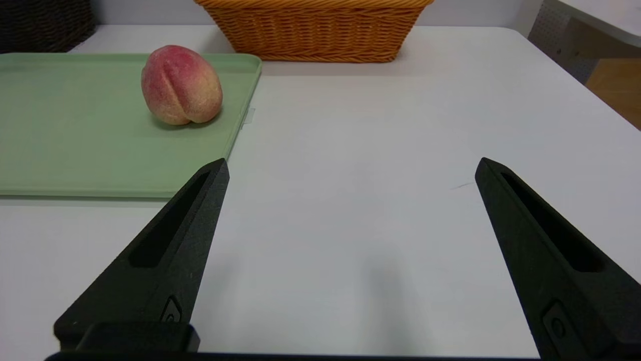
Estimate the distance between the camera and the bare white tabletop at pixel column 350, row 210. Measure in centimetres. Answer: 24.9 cm.
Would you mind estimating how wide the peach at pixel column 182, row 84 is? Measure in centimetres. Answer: 7.1 cm.
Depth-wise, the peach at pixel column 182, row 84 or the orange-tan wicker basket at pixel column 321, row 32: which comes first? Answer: The peach.
